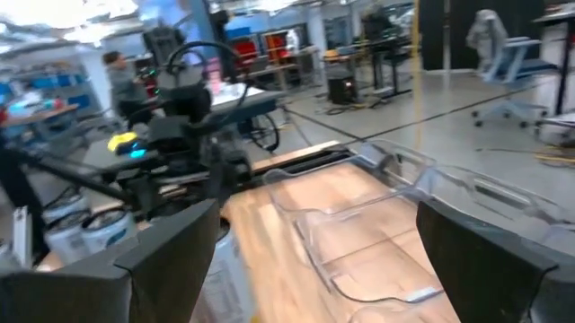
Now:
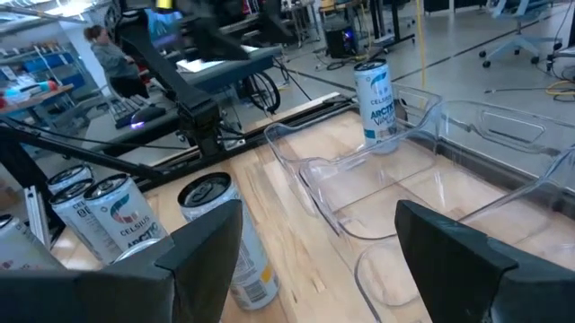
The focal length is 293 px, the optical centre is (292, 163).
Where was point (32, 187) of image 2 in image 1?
[24, 207]
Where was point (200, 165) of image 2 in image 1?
[196, 201]
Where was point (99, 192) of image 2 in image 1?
[96, 224]
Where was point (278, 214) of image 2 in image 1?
[269, 260]
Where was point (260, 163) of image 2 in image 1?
[255, 205]
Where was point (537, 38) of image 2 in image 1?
[525, 104]
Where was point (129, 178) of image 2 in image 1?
[127, 212]
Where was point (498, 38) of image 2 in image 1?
[489, 100]
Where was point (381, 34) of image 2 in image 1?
[380, 86]
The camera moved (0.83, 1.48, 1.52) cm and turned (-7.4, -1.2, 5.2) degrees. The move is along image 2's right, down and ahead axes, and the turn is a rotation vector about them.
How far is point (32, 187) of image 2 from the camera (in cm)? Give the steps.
In image 1: (24, 207)
Lens distortion: small
Corrected for the turn = (24, 207) rotated by (7.4, 1.2, -5.2) degrees = (42, 191)
Disparity in x = 42 - 32 = 10 px
Pixels from centre = 42 - 292 = -250 px
Depth = (focal length * move right - pixels from centre * move ahead) / disparity = (293 * 0.83 - (-250) * 1.52) / 10 = (243.19 - (-380)) / 10 = 623.19 / 10 = 62.3 cm
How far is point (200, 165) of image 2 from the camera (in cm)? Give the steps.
In image 1: (196, 201)
Lens distortion: small
Corrected for the turn = (196, 201) rotated by (7.4, 1.2, -5.2) degrees = (206, 171)
Disparity in x = 206 - 200 = 6 px, too small to triangulate
Estimated depth ≈ 73.0 cm
